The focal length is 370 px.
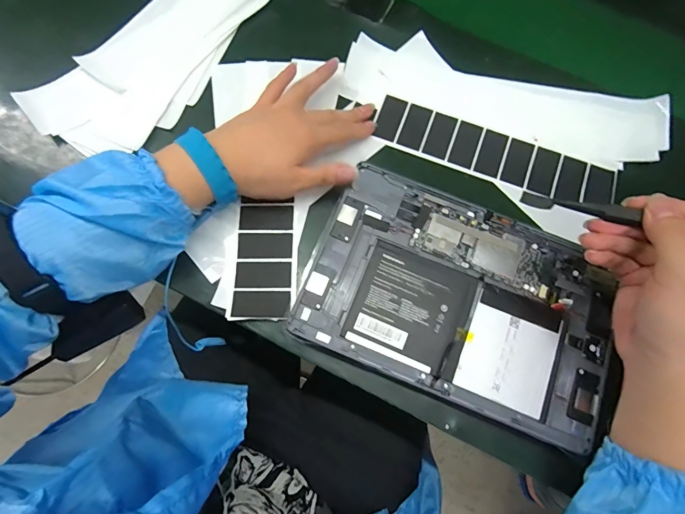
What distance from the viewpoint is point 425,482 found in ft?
1.620

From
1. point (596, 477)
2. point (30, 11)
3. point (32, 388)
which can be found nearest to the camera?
point (596, 477)

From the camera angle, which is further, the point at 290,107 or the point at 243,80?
the point at 243,80

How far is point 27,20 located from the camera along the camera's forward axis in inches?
18.41

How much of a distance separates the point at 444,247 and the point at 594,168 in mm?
182

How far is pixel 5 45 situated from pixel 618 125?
65.7 cm

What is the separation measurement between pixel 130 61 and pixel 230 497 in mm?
431

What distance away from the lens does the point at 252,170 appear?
0.300 meters

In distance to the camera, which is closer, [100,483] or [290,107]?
[100,483]

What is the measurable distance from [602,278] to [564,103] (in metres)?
0.187

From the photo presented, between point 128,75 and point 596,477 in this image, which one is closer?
point 596,477

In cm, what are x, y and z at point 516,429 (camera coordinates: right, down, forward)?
(13.6, 13.4, 29.1)

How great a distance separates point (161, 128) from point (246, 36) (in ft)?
0.457

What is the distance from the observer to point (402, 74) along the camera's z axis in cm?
38.7

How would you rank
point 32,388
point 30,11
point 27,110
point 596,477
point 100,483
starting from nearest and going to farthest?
point 100,483, point 596,477, point 27,110, point 30,11, point 32,388

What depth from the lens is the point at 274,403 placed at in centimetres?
45.9

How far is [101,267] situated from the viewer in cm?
28.1

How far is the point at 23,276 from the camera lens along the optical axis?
265 millimetres

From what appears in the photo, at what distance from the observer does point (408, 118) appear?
381 millimetres

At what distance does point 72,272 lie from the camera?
0.886 feet

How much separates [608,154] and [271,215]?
339 millimetres

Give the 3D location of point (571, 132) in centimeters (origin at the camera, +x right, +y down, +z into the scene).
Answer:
(23.2, -12.5, 37.7)

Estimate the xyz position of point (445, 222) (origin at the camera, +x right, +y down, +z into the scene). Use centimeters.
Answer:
(9.3, -3.1, 33.5)
